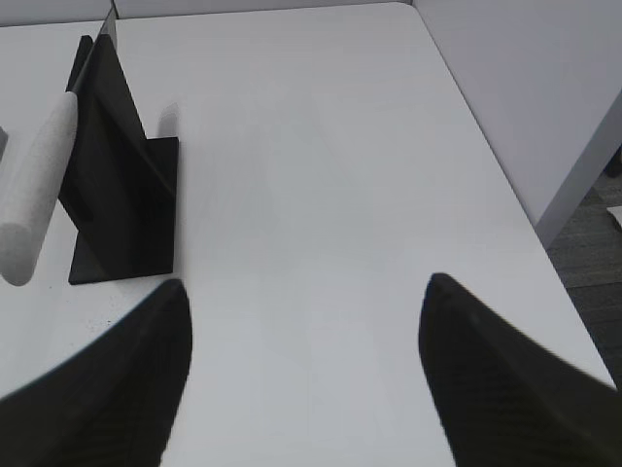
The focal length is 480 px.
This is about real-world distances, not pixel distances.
Q: How far do you reckon point [396, 198] is from point [12, 42]?
A: 19.9 inches
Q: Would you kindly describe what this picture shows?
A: A mostly empty white surface has a black angled object with a flat base at the left, a pale rounded object beside it, and two dark, blurry gripper fingers at the bottom.
Q: How far away from the viewer does the black stand seen at [121, 185] sit?
A: 14.8 inches
Q: Depth difference? point [12, 42] vs. point [86, 307].
A: 8.6 inches
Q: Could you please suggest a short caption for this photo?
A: White tabletop seen from a gripper
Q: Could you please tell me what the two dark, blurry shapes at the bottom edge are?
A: They appear to be the fingers of the gripper.
Q: distance from point [587, 142] to the black stand seen at [121, 185]?
A: 13.8 inches
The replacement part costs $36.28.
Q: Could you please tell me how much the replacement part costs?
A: $36.28
